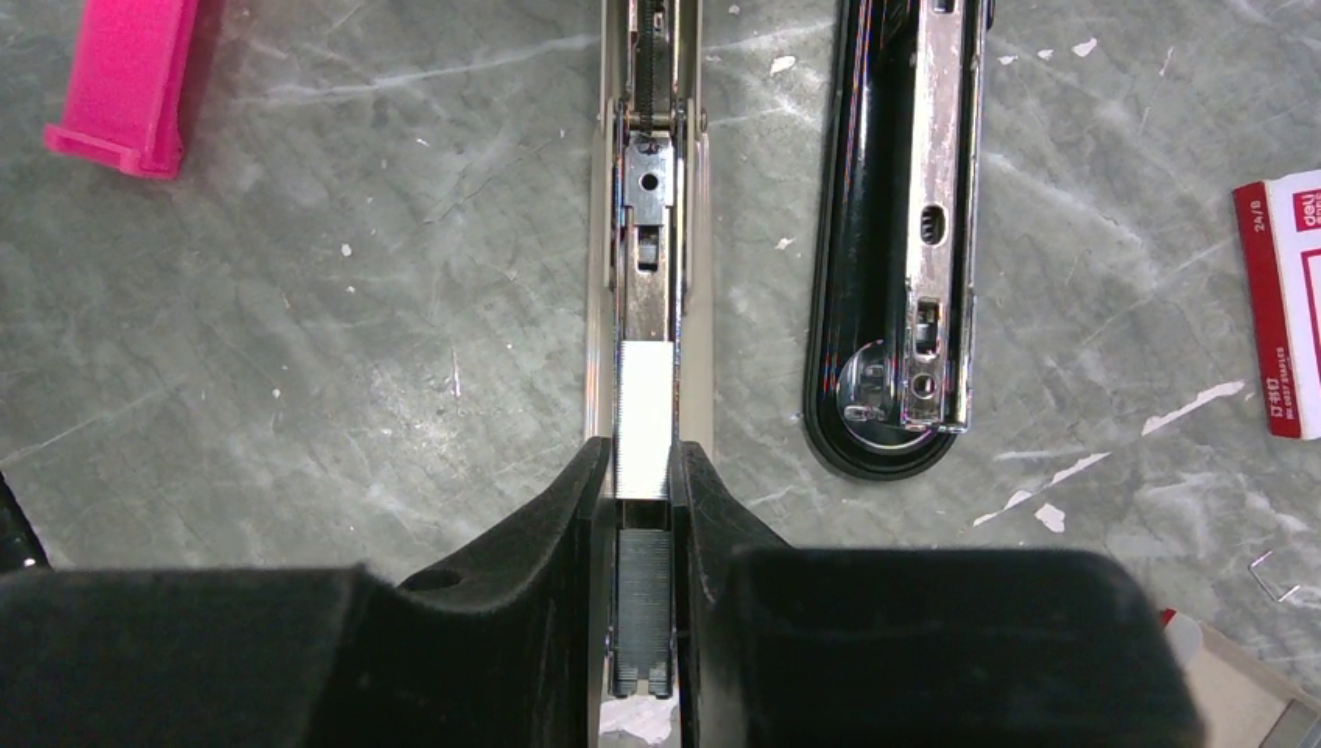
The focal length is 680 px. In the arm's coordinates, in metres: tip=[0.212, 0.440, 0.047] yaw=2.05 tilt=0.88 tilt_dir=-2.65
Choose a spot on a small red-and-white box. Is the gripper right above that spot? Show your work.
Small red-and-white box: pixel (1278, 203)
Where the gripper would land: (647, 454)
Offset right in the image ≈ 0.161 m
Offset up in the image ≈ 0.062 m
Image right, in the arm's axes = (cos(yaw), sin(yaw)) = (cos(2.05), sin(2.05)) = (-0.461, 0.887)
Image up, in the arm's axes = (-sin(yaw), cos(yaw)) = (-0.887, -0.461)
Move = offset right × image right + offset up × image up = 0.161 × (-0.461, 0.887) + 0.062 × (-0.887, -0.461) = (-0.129, 0.114) m
Goal = tip + move = (0.212, 0.440) + (-0.129, 0.114) = (0.083, 0.554) m
Length of the move = √((-0.129)² + 0.114²) = 0.172 m
Lined up (within 0.02 m)? 0.172 ≥ 0.02, so no
